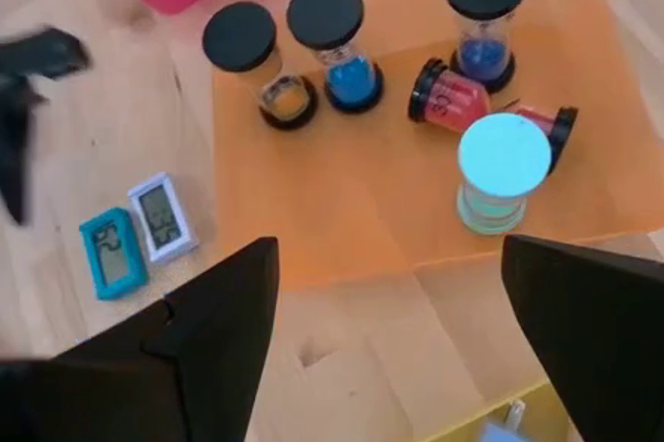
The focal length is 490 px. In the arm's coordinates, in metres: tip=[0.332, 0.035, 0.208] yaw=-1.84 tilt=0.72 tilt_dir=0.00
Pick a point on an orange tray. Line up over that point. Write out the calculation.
Orange tray: at (339, 185)
Where the gripper would land: (444, 311)
Gap right in the image: about -0.069 m
Gap up in the image: about 0.089 m
Image right, in the arm's axes = (cos(yaw), sin(yaw)) = (cos(-1.84), sin(-1.84)) = (-0.266, -0.964)
Image up, in the arm's axes = (-sin(yaw), cos(yaw)) = (0.964, -0.266)
Move = gap right * image right + gap up * image up = -0.069 * (-0.266, -0.964) + 0.089 * (0.964, -0.266) = (0.104, 0.043) m
Target = tip + move = (0.332, 0.035) + (0.104, 0.043) = (0.436, 0.078) m
Distance to move = sqrt(0.104^2 + 0.043^2) = 0.113 m
Lined up already (within 0.02 m)? 0.113 >= 0.02, so no
